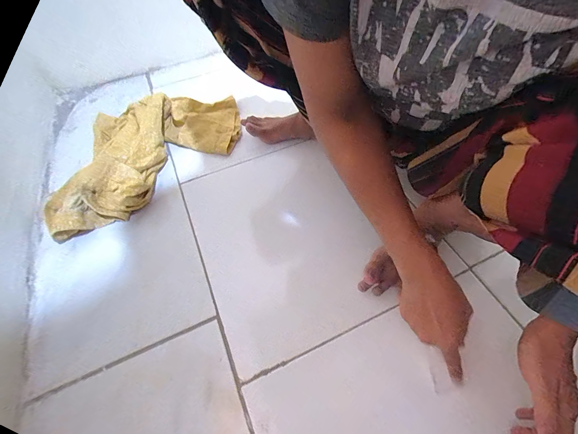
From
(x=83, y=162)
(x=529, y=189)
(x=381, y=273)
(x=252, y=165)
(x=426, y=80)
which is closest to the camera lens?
(x=529, y=189)

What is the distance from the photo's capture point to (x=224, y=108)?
2.283 feet

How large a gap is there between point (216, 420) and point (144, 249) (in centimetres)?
31.8

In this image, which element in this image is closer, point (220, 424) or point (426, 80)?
point (426, 80)

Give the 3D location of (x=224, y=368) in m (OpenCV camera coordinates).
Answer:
(-0.091, 0.213, 0.390)

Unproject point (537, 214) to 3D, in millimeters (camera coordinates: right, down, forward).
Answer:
(162, -1, 181)

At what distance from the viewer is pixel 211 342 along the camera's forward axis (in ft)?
1.348

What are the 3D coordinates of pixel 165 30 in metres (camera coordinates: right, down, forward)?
(-0.392, -0.595, 0.884)

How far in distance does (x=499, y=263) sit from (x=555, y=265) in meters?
0.301

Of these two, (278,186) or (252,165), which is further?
(278,186)

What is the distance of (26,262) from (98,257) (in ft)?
0.356

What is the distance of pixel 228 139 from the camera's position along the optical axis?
639 mm

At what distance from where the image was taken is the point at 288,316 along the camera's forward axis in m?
0.717

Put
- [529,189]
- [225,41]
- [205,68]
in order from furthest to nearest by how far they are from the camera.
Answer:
[205,68] → [225,41] → [529,189]

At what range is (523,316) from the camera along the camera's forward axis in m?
0.400

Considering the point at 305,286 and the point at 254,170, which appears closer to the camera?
the point at 254,170

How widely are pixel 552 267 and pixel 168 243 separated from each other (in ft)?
1.785

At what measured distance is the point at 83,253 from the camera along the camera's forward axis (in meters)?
0.509

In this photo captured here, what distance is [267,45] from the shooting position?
0.335 metres

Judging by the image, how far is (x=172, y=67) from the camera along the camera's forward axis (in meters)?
0.894

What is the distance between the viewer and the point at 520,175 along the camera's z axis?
18.2 cm

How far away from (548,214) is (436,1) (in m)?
0.147

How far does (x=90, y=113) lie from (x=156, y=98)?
1.213 ft
